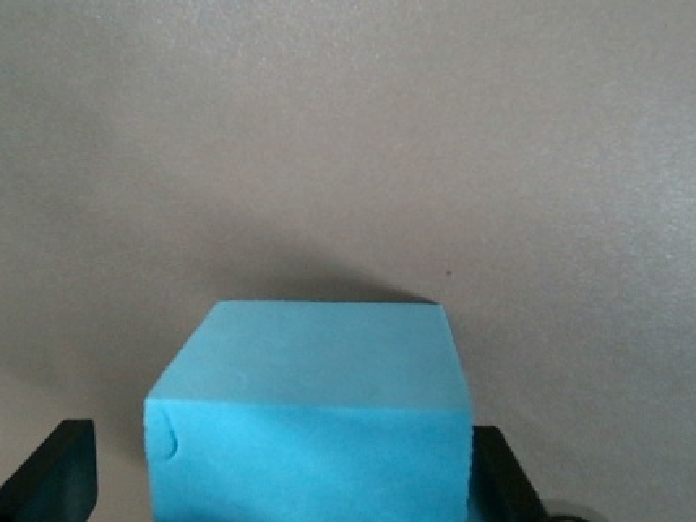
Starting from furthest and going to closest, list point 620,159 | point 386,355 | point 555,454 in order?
1. point 555,454
2. point 620,159
3. point 386,355

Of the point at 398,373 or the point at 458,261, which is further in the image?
the point at 458,261

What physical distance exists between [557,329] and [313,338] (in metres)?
0.07

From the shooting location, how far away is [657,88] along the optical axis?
0.515ft

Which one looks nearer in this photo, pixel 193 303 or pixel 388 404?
pixel 388 404

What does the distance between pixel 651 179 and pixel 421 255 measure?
0.06m

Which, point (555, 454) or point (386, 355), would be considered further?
point (555, 454)

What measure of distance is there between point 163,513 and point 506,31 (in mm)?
134

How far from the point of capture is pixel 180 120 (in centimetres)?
16.5

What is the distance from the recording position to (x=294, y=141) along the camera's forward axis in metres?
0.17

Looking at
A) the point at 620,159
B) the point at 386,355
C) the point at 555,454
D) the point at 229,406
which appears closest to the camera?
the point at 229,406

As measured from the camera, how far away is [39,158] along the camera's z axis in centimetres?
16.9

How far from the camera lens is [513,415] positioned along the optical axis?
180 millimetres

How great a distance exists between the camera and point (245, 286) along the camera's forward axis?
0.17 metres

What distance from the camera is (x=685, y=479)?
18.2 cm

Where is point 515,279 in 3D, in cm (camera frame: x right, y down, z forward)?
(4.5, 0.5, 17.1)

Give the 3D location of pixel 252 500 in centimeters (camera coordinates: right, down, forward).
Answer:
(-1.8, 4.5, 12.2)

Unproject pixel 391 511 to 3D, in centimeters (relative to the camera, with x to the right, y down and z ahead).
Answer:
(0.8, 4.7, 12.1)

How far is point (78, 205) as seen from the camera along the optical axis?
0.564 feet

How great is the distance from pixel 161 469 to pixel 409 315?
0.238 feet

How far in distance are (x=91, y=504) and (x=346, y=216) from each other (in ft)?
0.31

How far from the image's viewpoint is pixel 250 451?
0.12 meters

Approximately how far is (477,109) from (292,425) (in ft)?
0.30
